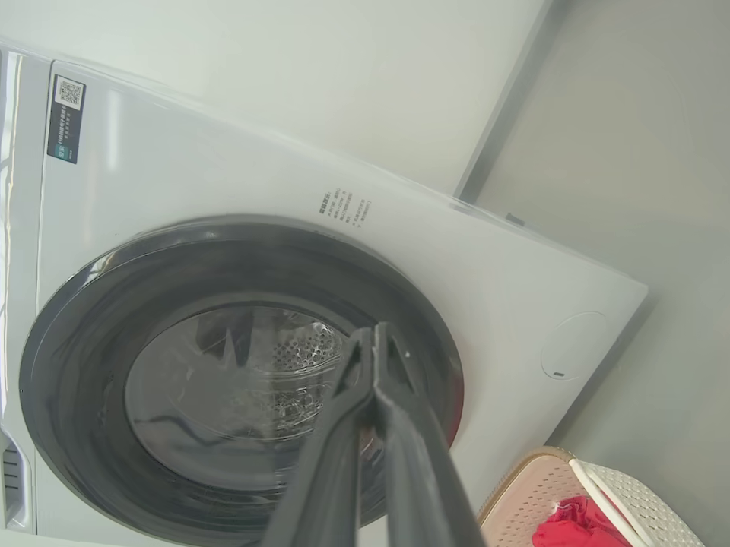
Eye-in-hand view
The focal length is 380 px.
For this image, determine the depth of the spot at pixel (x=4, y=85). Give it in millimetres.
The camera is 281 mm from the spot at pixel (x=4, y=85).
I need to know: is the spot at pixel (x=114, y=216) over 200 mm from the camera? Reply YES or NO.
YES
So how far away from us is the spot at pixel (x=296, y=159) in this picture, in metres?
Close to 0.333 m.
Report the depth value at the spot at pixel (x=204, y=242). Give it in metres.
About 0.310 m.
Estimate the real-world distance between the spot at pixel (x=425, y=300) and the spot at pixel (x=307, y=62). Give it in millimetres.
I'd say 628 mm.
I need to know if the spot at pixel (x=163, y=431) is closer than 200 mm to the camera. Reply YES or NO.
NO
